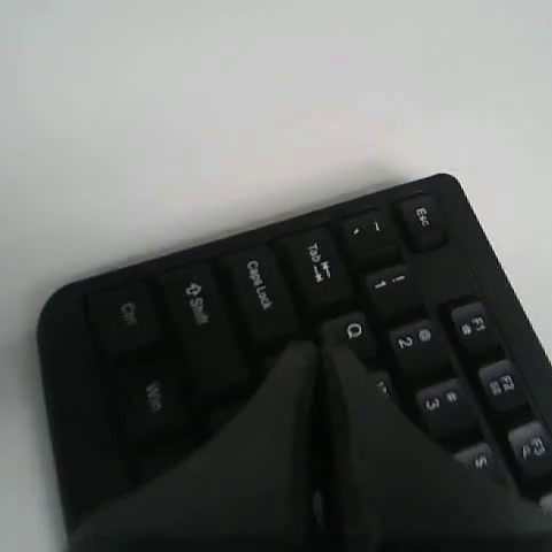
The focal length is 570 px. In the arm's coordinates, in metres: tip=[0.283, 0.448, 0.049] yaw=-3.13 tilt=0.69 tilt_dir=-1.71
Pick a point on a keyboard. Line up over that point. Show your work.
Keyboard: at (156, 347)
Going straight down, the gripper lands at: (287, 423)
Gap right in the picture ≈ -0.039 m
Gap up in the picture ≈ 0.019 m
Picture right, in the arm's axes = (cos(yaw), sin(yaw)) = (cos(-3.13), sin(-3.13)) = (-1.000, -0.012)
Picture up, in the arm's axes = (-sin(yaw), cos(yaw)) = (0.012, -1.000)
Move = gap right × picture right + gap up × picture up = -0.039 × (-1.000, -0.012) + 0.019 × (0.012, -1.000) = (0.039, -0.019) m
Target = tip + move = (0.283, 0.448) + (0.039, -0.019) = (0.322, 0.429) m
Distance to move = √(0.039² + (-0.019)²) = 0.043 m
Lined up before moving (within 0.02 m)? 0.043 ≥ 0.02, so no
